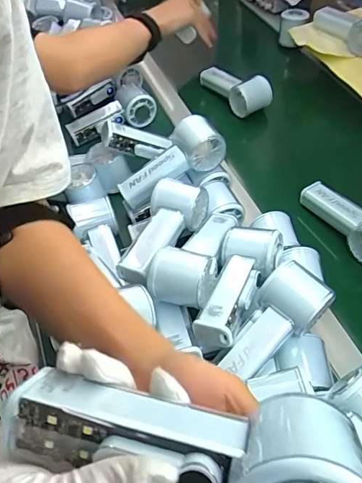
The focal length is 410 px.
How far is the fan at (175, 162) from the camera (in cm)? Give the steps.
Edge pixels: (131, 209), (213, 127)
Physical span ≈ 16.0 cm
Apparent span = sqrt((213 - 131)^2 + (209 - 127)^2) = 116 px
Distance from the camera = focal length * physical span / apparent span = 410 * 16.0 / 116 = 56.6 cm
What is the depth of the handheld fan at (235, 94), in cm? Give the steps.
Edge pixels: (200, 83), (273, 96)
Physical span ≈ 13.7 cm
Apparent span = sqrt((273 - 200)^2 + (96 - 83)^2) = 74 px
Distance from the camera = focal length * physical span / apparent span = 410 * 13.7 / 74 = 75.9 cm
